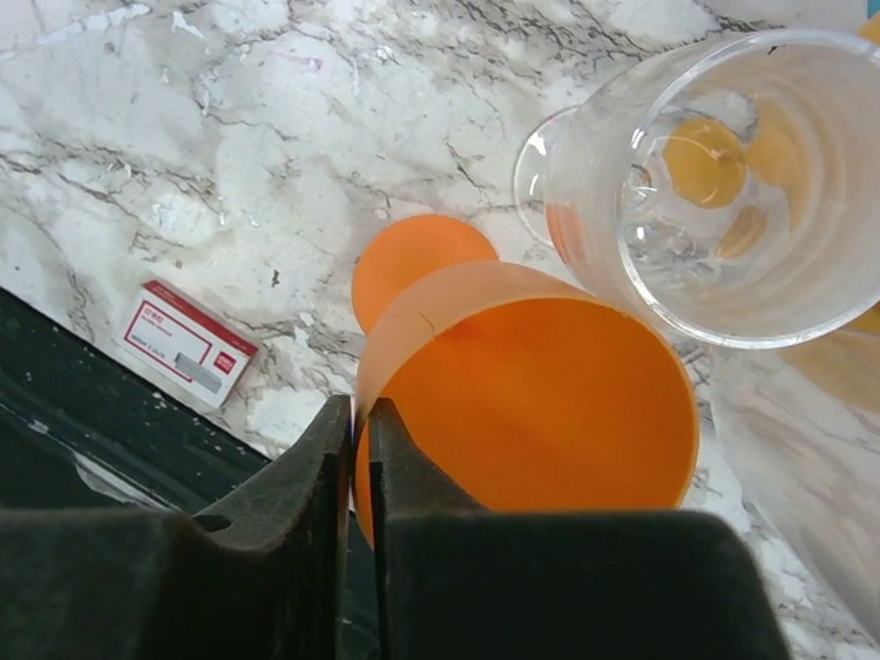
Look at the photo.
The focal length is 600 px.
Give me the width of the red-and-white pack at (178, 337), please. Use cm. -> 4.0 centimetres.
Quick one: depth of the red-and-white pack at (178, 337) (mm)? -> 311 millimetres.
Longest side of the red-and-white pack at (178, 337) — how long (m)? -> 0.066 metres.
